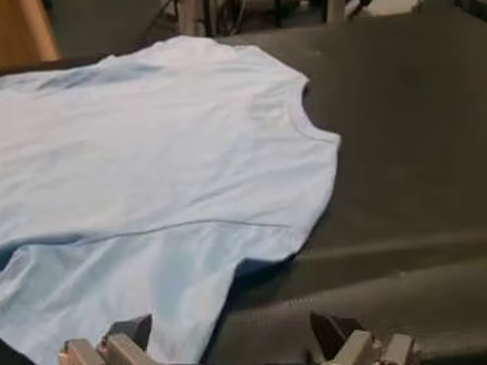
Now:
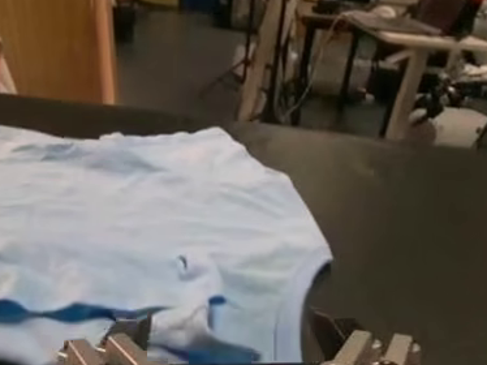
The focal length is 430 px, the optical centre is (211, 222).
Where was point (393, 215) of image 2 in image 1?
[343, 80]
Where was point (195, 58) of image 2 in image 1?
[122, 6]
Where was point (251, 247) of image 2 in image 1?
[236, 129]
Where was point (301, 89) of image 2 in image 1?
[236, 11]
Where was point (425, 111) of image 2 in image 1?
[358, 1]
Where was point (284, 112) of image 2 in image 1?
[225, 36]
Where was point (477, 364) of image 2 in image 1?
[423, 160]
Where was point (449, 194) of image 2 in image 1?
[386, 54]
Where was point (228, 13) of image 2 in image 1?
out of view
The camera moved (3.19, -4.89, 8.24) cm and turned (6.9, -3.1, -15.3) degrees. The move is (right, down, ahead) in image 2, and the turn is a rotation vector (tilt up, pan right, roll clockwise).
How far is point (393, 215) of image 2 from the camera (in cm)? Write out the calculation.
Same point in image 1: (343, 80)
Lens distortion: small
Corrected for the turn = (343, 80) rotated by (-6.9, 3.1, 15.3) degrees = (391, 175)
Shift in y = 175 − 215 = -40 px
Pixels from centre = 175 − 222 = -47 px
Depth = (focal length × move down − pixels from centre × move ahead) ÷ shift = (430 × (-4.89) − (-47) × 8.24) ÷ (-40) = (-2102.7 − (-387.28)) ÷ (-40) = -1715.42 ÷ (-40) = 42.9 cm
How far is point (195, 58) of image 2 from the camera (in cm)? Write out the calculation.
Same point in image 1: (122, 6)
Lens distortion: small
Corrected for the turn = (122, 6) rotated by (-6.9, 3.1, 15.3) degrees = (200, 56)
Shift in x = 200 − 195 = 5 px, too small to triangulate
Depth by eye ≈ 423.2 cm
